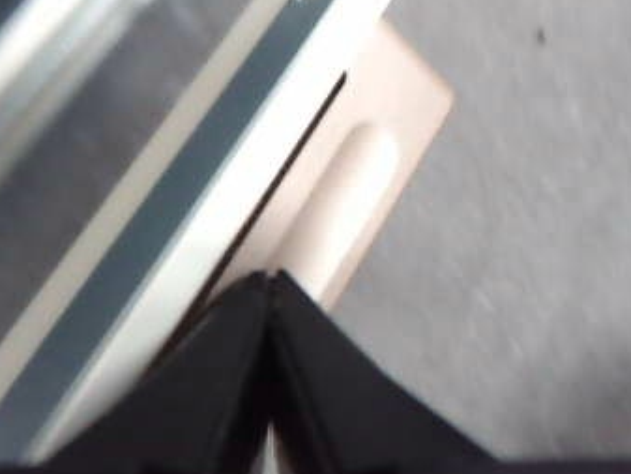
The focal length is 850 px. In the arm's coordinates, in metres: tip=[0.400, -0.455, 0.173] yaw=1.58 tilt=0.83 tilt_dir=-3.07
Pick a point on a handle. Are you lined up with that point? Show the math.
Handle: at (375, 156)
Spot straight below the gripper: (308, 450)
Offset right in the image ≈ 0.016 m
Offset up in the image ≈ 0.029 m
Image right, in the arm's axes = (cos(yaw), sin(yaw)) = (cos(1.58), sin(1.58)) = (-0.009, 1.000)
Image up, in the arm's axes = (-sin(yaw), cos(yaw)) = (-1.000, -0.009)
Move = offset right · image right + offset up · image up = 0.016 · (-0.009, 1.000) + 0.029 · (-1.000, -0.009) = (-0.029, 0.016) m
New position = tip + move = (0.400, -0.455) + (-0.029, 0.016) = (0.371, -0.439) m
Distance to move = √((-0.029)² + 0.016²) = 0.033 m
Lined up (within 0.02 m)? 0.033 ≥ 0.02, so no
